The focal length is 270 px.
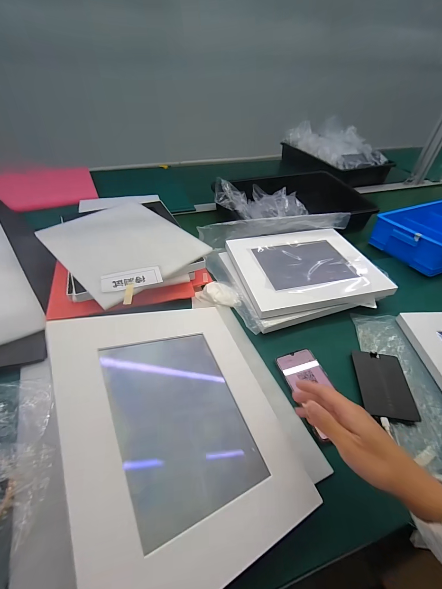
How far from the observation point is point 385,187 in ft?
3.621

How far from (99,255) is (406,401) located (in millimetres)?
614

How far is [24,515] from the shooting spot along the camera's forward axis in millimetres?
314

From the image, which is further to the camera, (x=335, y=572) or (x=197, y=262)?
(x=335, y=572)

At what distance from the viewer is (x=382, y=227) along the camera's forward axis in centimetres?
72.0

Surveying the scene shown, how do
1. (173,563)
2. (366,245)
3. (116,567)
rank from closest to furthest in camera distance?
(116,567)
(173,563)
(366,245)

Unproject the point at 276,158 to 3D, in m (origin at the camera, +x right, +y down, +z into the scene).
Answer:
(0.277, -0.677, 1.350)

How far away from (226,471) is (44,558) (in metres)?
0.223

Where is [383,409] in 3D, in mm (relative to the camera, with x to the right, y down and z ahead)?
(254, 179, 425)

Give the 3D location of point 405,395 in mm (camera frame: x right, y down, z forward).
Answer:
(299, 164, 440)

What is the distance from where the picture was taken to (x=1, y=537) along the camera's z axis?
0.306 meters

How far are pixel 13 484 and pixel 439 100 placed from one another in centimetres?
150.2

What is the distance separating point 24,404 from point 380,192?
53.17 inches

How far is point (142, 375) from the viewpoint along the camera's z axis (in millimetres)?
334

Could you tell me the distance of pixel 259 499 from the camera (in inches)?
11.84

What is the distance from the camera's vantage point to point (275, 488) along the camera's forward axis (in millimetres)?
312

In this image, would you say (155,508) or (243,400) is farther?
(243,400)

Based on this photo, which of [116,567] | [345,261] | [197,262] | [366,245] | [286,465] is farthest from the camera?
[366,245]

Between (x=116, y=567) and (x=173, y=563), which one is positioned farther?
(x=173, y=563)

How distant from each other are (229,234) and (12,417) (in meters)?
0.533

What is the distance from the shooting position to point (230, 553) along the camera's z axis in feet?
0.880

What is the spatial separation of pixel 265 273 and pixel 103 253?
13.51 inches

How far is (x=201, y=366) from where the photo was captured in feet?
1.272
